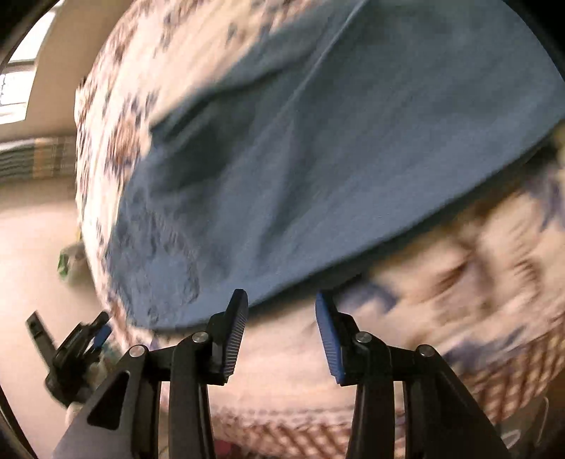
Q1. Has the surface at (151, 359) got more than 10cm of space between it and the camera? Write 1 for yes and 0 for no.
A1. 0

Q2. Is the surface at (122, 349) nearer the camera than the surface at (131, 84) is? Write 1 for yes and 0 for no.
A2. 0

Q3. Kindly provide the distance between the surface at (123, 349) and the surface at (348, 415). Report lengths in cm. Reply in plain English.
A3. My estimate is 44.9cm.

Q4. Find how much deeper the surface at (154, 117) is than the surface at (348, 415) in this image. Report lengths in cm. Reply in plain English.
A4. About 6.8cm.

